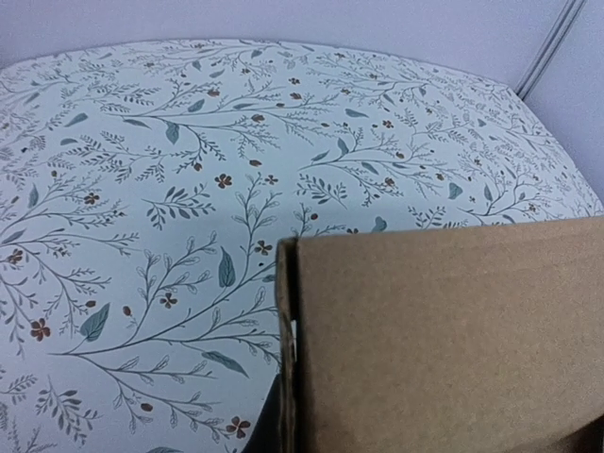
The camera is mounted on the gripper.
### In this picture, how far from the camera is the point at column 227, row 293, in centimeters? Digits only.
23.3

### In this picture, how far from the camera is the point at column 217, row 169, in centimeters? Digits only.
30.1

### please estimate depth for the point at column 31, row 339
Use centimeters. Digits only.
17.4

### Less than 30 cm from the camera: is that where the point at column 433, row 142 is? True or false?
false

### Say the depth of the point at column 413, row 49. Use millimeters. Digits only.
561

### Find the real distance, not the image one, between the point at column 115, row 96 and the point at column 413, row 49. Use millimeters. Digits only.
548

